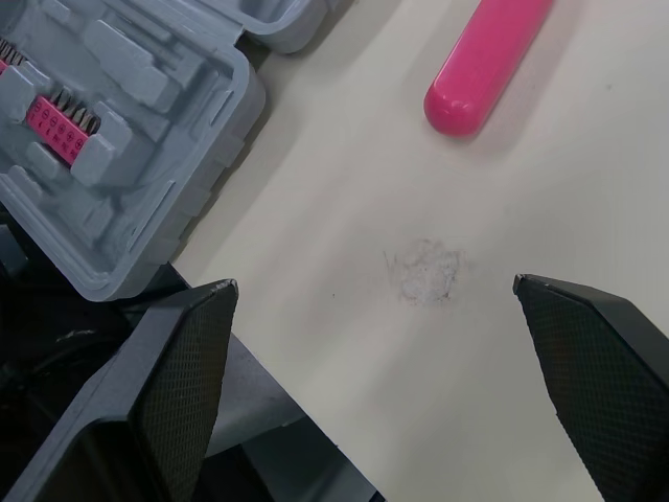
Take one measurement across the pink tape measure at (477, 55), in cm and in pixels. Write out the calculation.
Physical size ≈ 2.0 cm
Endpoints: (457, 43), (511, 75)
Size in pixels = √((511 − 457)² + (75 − 43)²) = 63 px
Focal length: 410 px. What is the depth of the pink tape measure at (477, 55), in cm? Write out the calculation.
Depth = focal length × physical size / size in pixels = 410 × 2.0 / 63 = 13.0 cm
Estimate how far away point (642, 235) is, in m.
0.124
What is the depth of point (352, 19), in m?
0.168
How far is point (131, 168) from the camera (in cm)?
18.1
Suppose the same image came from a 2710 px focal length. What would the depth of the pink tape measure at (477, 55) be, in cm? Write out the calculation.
Depth = focal length × physical size / size in pixels = 2710 × 2.0 / 63 = 86.0 cm
